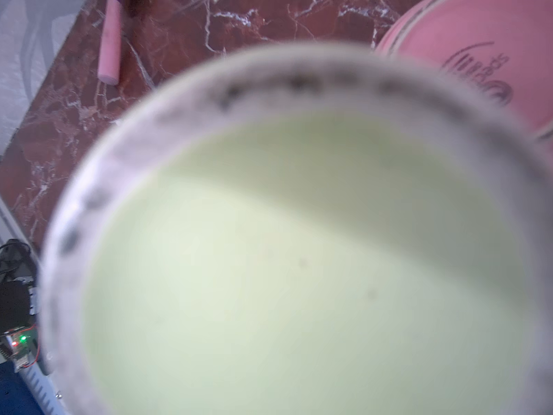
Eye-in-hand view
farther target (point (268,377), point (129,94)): Point (129,94)
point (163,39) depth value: 30 cm
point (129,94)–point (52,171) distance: 18 cm
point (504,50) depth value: 11 cm
